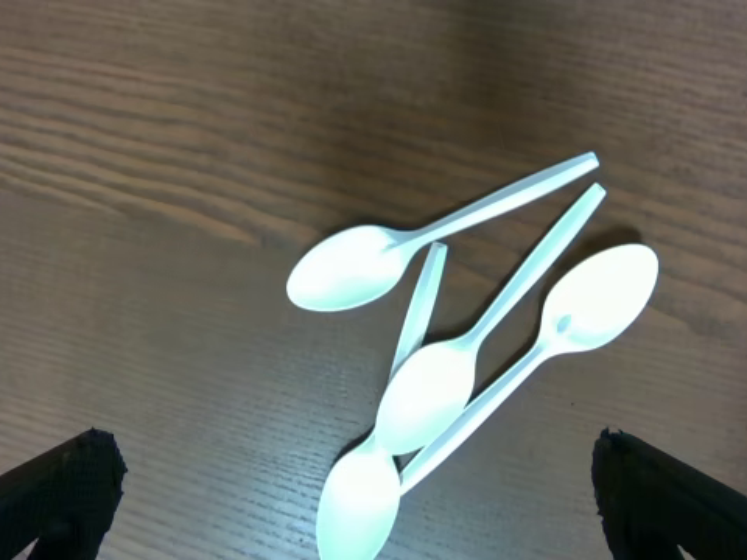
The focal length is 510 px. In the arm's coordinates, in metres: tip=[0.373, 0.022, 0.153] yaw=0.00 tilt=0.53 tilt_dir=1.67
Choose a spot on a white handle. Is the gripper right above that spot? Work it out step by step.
White handle: at (545, 181)
Going straight down, the gripper lands at: (364, 372)
Offset right in the image ≈ 0.090 m
Offset up in the image ≈ 0.097 m
Image right, in the arm's axes = (cos(yaw), sin(yaw)) = (cos(0.00), sin(0.00)) = (1.000, 0.000)
Image up, in the arm's axes = (-sin(yaw), cos(yaw)) = (0.000, 1.000)
Move = offset right · image right + offset up · image up = 0.090 · (1.000, 0.000) + 0.097 · (0.000, 1.000) = (0.090, 0.097) m
Target = tip + move = (0.373, 0.022) + (0.090, 0.097) = (0.463, 0.119) m
Length of the move = √(0.090² + 0.097²) = 0.132 m
Lined up (within 0.02 m)? 0.132 ≥ 0.02, so no
